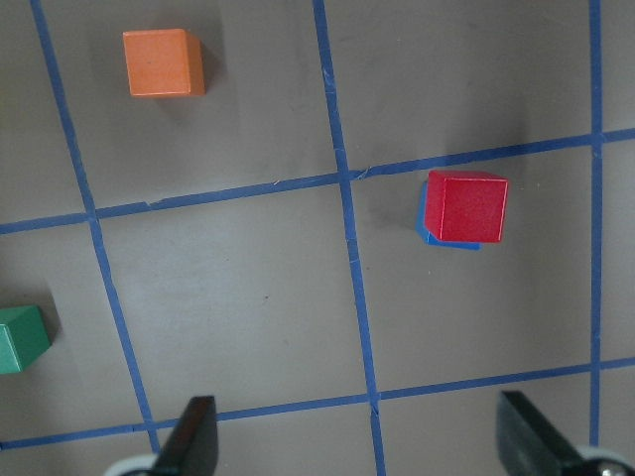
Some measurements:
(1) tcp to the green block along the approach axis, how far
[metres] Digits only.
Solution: 0.273
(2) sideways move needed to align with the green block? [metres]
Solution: left 0.295
